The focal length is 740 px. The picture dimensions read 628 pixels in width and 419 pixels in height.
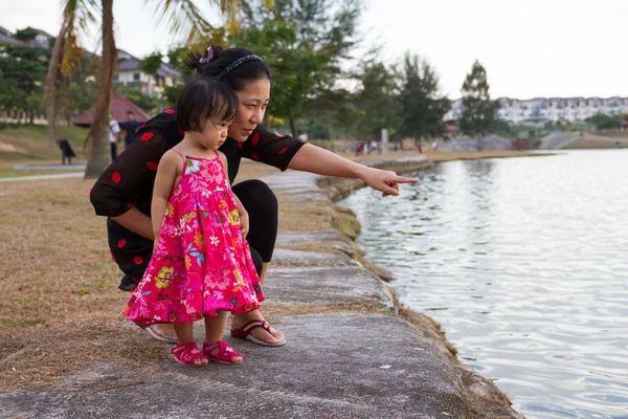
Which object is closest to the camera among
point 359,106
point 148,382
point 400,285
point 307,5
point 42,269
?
point 148,382

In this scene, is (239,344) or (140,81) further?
(140,81)

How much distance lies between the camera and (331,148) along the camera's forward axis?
139 ft

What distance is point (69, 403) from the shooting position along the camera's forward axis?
7.82 feet

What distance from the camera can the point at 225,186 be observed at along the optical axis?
2.70 meters

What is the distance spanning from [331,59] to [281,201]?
1726cm

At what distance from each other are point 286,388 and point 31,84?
3602 cm

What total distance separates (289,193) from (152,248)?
936 cm

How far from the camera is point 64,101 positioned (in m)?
16.0

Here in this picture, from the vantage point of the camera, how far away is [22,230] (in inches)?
266

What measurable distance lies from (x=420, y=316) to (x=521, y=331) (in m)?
0.81

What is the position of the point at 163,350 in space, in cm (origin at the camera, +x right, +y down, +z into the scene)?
(-61, 57, 297)

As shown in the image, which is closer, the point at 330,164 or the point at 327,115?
the point at 330,164

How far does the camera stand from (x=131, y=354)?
114 inches

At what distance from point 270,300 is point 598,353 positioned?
7.63 ft

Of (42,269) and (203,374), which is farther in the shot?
(42,269)

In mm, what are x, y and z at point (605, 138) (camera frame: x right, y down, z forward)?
(30952, -7502, 78312)

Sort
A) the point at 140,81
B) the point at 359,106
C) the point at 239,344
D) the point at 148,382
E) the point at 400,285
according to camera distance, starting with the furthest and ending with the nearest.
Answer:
the point at 140,81, the point at 359,106, the point at 400,285, the point at 239,344, the point at 148,382

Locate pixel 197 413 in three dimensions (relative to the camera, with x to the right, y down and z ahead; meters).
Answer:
(-0.36, 0.63, 2.28)

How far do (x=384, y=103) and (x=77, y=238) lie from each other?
40533 mm

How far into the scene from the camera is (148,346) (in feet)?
9.95

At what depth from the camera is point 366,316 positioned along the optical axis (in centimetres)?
358

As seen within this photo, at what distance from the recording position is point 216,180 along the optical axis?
2.66m
